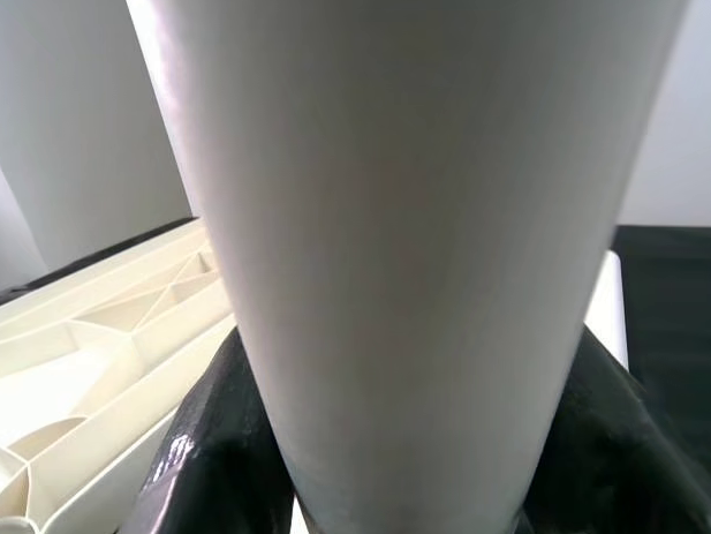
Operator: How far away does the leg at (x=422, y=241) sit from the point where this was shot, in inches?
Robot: The leg at (x=422, y=241) has a depth from the camera of 1.8 in.
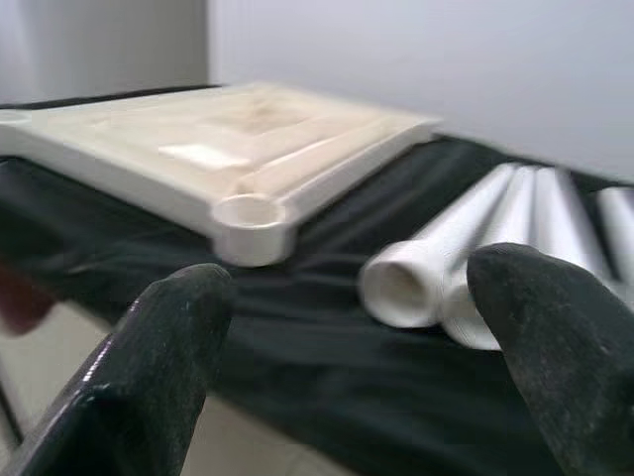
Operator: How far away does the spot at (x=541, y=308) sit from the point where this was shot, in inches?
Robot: The spot at (x=541, y=308) has a depth from the camera of 2.8 in.
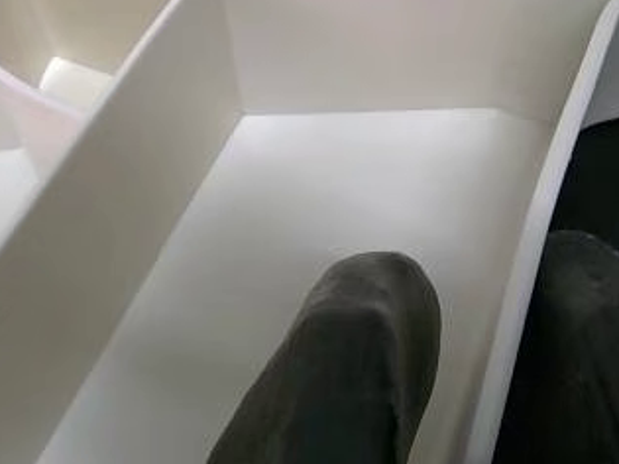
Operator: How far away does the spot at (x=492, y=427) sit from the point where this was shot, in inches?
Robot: The spot at (x=492, y=427) has a depth from the camera of 2.8 in.
